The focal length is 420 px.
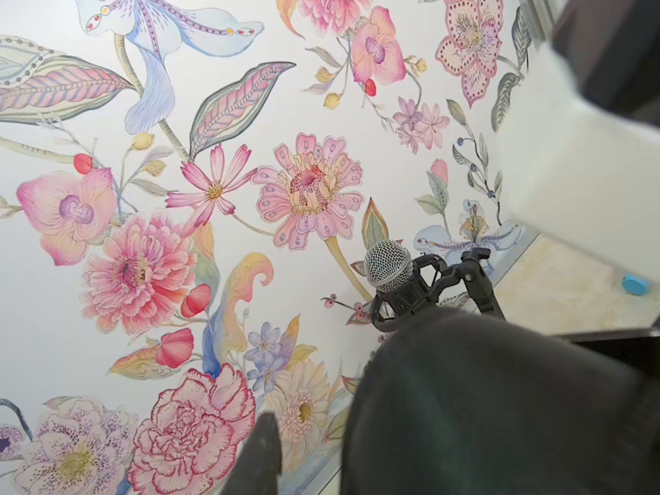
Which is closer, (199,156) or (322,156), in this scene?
(199,156)

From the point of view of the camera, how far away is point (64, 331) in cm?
43.0

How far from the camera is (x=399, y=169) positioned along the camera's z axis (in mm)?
593

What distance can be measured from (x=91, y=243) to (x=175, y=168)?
10.9 centimetres

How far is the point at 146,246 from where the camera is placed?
17.81 inches

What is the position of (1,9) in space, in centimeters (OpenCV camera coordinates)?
(-30.2, -20.5, 36.4)

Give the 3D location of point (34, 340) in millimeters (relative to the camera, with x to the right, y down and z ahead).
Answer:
(-287, 82, 419)

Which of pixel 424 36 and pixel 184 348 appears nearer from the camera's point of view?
pixel 184 348

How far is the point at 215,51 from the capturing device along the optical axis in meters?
0.454

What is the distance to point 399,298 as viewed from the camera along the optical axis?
1.398 feet

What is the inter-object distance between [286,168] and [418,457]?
0.467 m

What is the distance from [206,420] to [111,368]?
12.2 cm

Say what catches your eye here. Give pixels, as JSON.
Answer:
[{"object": "wide black strap", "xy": [483, 449]}]

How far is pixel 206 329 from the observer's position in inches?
19.52

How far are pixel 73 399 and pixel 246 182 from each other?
272mm

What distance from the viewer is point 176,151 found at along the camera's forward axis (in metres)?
0.451

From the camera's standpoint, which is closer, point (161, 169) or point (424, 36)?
point (161, 169)

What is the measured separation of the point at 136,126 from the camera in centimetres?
43.1
